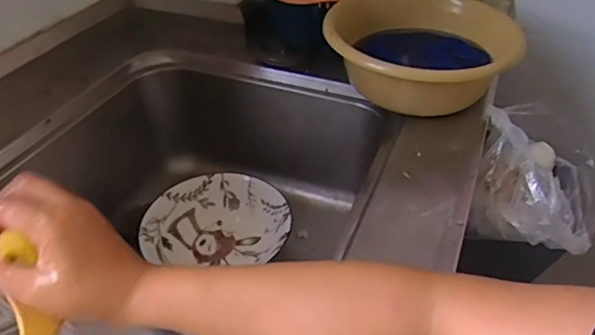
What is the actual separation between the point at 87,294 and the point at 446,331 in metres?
0.249

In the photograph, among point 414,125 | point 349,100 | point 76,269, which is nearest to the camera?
point 76,269

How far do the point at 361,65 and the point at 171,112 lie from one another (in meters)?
0.328

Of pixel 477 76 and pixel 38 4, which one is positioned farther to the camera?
pixel 38 4

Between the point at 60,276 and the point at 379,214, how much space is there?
0.953 ft

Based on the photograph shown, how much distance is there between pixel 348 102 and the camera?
695mm

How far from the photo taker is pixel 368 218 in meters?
0.522

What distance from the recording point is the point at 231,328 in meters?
0.380

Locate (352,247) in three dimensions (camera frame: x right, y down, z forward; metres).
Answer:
(0.054, 0.078, 0.506)

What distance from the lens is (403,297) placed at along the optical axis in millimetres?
345

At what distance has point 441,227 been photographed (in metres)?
0.501

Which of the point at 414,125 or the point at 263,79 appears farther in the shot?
the point at 263,79

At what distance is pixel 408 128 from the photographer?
24.33 inches

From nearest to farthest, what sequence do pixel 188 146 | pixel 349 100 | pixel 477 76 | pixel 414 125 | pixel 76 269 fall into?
1. pixel 76 269
2. pixel 477 76
3. pixel 414 125
4. pixel 349 100
5. pixel 188 146

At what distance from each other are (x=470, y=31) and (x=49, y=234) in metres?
0.574

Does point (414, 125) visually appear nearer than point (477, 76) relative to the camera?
No

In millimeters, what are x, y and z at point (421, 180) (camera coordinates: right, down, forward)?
(134, 14, 557)

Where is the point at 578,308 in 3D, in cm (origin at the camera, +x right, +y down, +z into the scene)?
(16.3, 8.2, 29.4)

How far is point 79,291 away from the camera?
1.241 feet

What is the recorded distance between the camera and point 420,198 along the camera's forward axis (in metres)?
0.534

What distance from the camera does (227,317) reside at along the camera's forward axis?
0.378 meters

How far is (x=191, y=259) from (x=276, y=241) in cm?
12.2

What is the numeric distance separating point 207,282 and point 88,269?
3.26 inches
